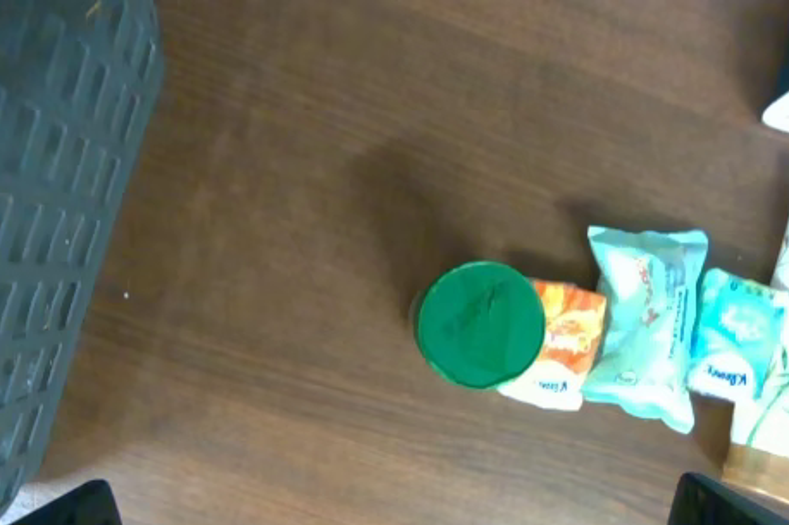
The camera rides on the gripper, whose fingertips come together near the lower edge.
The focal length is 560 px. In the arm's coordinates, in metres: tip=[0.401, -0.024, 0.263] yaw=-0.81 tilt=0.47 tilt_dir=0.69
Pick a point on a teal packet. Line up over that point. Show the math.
Teal packet: pixel (652, 260)
Spot straight below the gripper: (382, 368)
Gap right in the picture ≈ 0.162 m
Gap up in the picture ≈ 0.070 m
Picture right, in the arm's axes = (cos(yaw), sin(yaw)) = (cos(-0.81), sin(-0.81)) = (0.689, -0.724)
Picture up, in the arm's axes = (-sin(yaw), cos(yaw)) = (0.724, 0.689)
Move = gap right × picture right + gap up × picture up = 0.162 × (0.689, -0.724) + 0.070 × (0.724, 0.689) = (0.162, -0.069) m
Goal = tip + move = (0.401, -0.024) + (0.162, -0.069) = (0.563, -0.093) m
Distance to move = √(0.162² + (-0.069)²) = 0.176 m
Lined up before the move (within 0.02 m)? 0.176 ≥ 0.02, so no
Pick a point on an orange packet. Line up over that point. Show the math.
Orange packet: pixel (545, 388)
Spot straight below the gripper: (382, 368)
Gap right in the picture ≈ 0.100 m
Gap up in the picture ≈ -0.010 m
Picture right, in the arm's axes = (cos(yaw), sin(yaw)) = (cos(-0.81), sin(-0.81)) = (0.689, -0.724)
Picture up, in the arm's axes = (-sin(yaw), cos(yaw)) = (0.724, 0.689)
Move = gap right × picture right + gap up × picture up = 0.100 × (0.689, -0.724) + (-0.010) × (0.724, 0.689) = (0.062, -0.079) m
Goal = tip + move = (0.401, -0.024) + (0.062, -0.079) = (0.463, -0.103) m
Distance to move = √(0.062² + (-0.079)²) = 0.100 m
Lined up before the move (within 0.02 m)? 0.100 ≥ 0.02, so no
